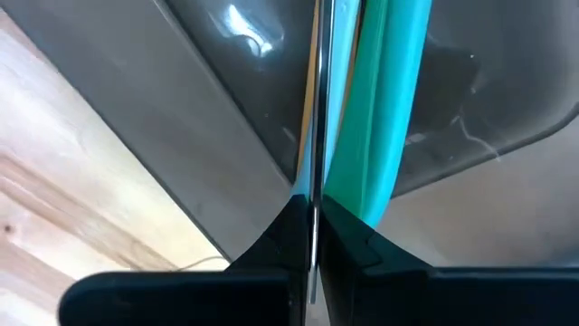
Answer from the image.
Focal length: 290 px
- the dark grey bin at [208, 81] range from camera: 0.118 metres
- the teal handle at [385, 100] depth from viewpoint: 0.104 metres
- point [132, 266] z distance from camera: 0.167 metres
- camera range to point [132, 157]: 0.135 metres
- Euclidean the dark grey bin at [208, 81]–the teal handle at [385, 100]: 0.068 metres
